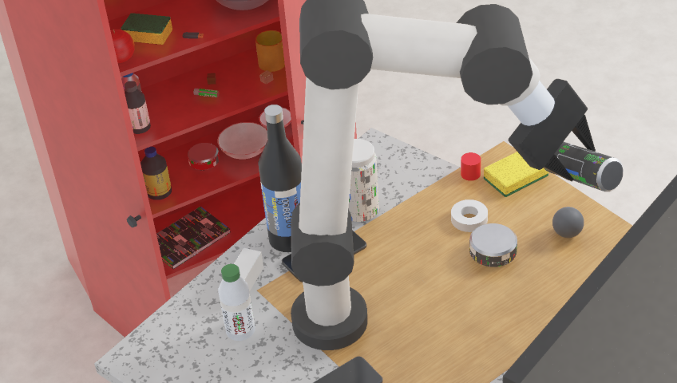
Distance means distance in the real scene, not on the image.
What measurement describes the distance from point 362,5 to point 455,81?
7.497 ft

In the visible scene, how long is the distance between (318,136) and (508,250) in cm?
53.1

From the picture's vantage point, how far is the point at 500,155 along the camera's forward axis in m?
2.37

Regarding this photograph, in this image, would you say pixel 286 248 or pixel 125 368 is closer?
pixel 125 368

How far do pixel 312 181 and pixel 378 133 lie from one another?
2.150 feet

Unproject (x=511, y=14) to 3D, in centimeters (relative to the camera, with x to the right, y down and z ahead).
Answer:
(24.6, -25.1, 170.4)

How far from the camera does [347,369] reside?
1976 millimetres

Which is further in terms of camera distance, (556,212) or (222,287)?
(556,212)

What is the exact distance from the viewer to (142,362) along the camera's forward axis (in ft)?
6.64

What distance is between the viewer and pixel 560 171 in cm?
181.4

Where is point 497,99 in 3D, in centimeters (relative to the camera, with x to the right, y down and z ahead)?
(22.4, -13.0, 168.6)

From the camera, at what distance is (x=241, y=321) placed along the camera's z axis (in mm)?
2019

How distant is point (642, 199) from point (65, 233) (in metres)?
1.64

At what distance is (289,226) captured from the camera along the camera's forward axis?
85.00 inches

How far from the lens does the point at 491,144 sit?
3.69 meters

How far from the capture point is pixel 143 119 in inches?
119.71
